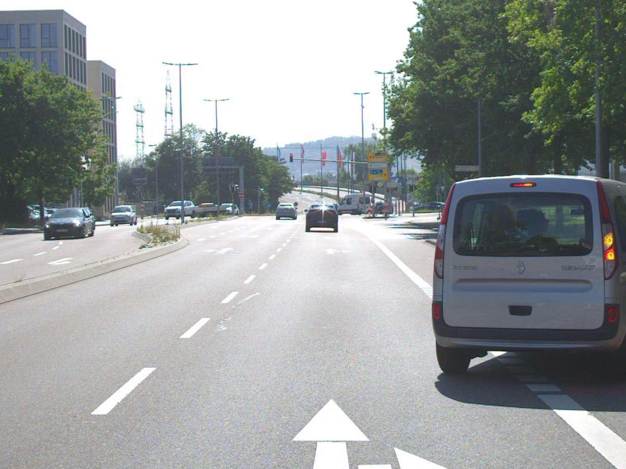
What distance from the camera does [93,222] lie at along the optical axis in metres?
65.7

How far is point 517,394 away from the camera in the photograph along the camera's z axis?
11.5 meters

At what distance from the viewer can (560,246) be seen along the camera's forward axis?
11.7 m

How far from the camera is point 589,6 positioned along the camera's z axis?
1190 inches

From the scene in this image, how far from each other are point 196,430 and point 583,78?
29.3 metres

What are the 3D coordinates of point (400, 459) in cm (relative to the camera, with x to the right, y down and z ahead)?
(53, 135, 846)

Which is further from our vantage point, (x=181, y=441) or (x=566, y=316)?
(x=566, y=316)

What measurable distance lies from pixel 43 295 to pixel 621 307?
13585 mm

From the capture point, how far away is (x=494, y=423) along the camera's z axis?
32.3 ft

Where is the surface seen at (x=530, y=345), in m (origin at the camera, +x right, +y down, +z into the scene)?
(1.81, 0.92, 11.70)

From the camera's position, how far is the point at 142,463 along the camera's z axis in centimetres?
828

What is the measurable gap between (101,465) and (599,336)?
4.91 meters

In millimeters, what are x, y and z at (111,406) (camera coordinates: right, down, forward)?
(-1512, 1281, 10593)

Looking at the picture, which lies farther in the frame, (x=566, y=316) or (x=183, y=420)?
(x=566, y=316)

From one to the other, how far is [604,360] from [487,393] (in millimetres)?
1271

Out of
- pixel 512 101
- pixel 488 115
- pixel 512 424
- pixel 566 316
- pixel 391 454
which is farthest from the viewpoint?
pixel 488 115

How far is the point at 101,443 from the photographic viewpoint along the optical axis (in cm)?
899

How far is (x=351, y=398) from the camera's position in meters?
11.1

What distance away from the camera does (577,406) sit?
35.3 feet

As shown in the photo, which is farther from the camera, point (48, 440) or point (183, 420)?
point (183, 420)

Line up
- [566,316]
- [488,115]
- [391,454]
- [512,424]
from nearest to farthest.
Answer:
1. [391,454]
2. [512,424]
3. [566,316]
4. [488,115]

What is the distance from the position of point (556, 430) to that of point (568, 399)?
1.54 metres

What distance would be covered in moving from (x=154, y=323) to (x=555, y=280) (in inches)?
298
